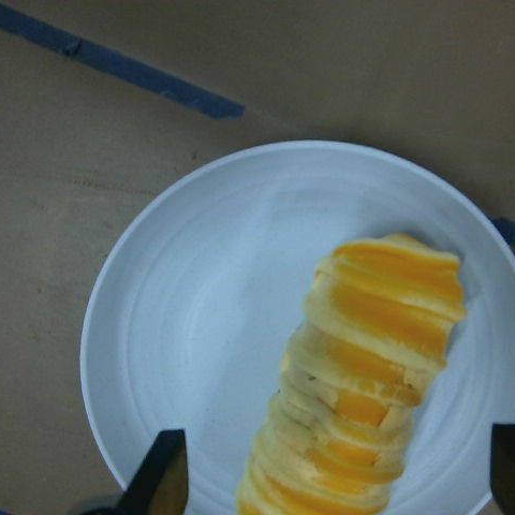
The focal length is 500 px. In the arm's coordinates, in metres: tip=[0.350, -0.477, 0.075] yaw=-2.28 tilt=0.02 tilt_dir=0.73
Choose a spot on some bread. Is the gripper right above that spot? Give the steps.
Bread: at (383, 303)
Where the gripper would land: (331, 402)
Error right in the image ~ 0.021 m
Error up in the image ~ 0.037 m
Image right, in the arm's axes = (cos(yaw), sin(yaw)) = (cos(-2.28), sin(-2.28)) = (-0.651, -0.759)
Image up, in the arm's axes = (-sin(yaw), cos(yaw)) = (0.759, -0.651)
Move = error right * image right + error up * image up = 0.021 * (-0.651, -0.759) + 0.037 * (0.759, -0.651) = (0.014, -0.040) m
New position = tip + move = (0.350, -0.477) + (0.014, -0.040) = (0.364, -0.517) m
Distance to move = sqrt(0.014**2 + (-0.040)**2) = 0.042 m
Lined up (within 0.02 m)? 0.042 >= 0.02, so no
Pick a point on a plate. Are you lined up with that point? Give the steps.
Plate: at (202, 287)
Where the gripper would land: (331, 402)
Error right in the image ~ -0.058 m
Error up in the image ~ 0.038 m
Image right, in the arm's axes = (cos(yaw), sin(yaw)) = (cos(-2.28), sin(-2.28)) = (-0.651, -0.759)
Image up, in the arm's axes = (-sin(yaw), cos(yaw)) = (0.759, -0.651)
Move = error right * image right + error up * image up = -0.058 * (-0.651, -0.759) + 0.038 * (0.759, -0.651) = (0.067, 0.019) m
New position = tip + move = (0.350, -0.477) + (0.067, 0.019) = (0.417, -0.458) m
Distance to move = sqrt(0.067**2 + 0.019**2) = 0.070 m
Lined up (within 0.02 m)? 0.070 >= 0.02, so no
